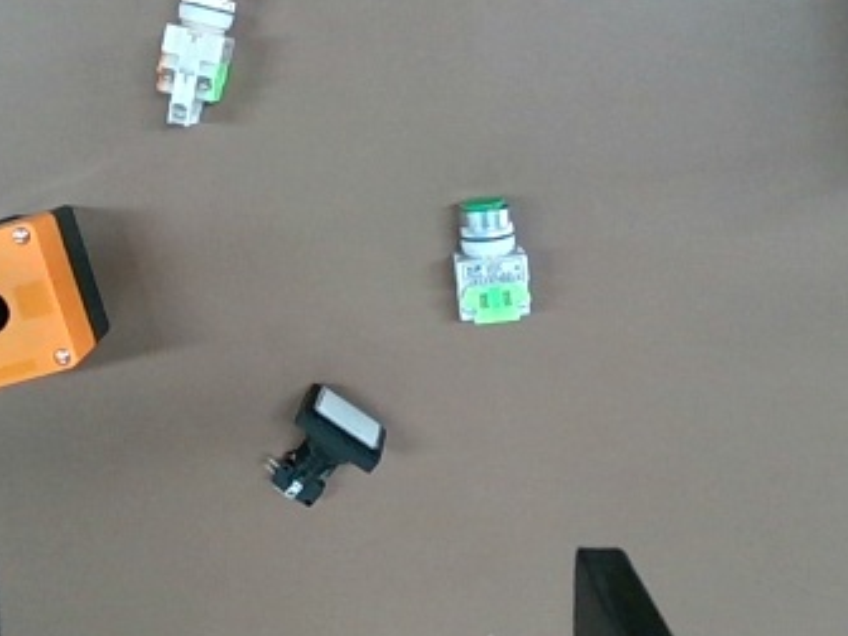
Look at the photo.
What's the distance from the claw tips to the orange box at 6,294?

13.7 in.

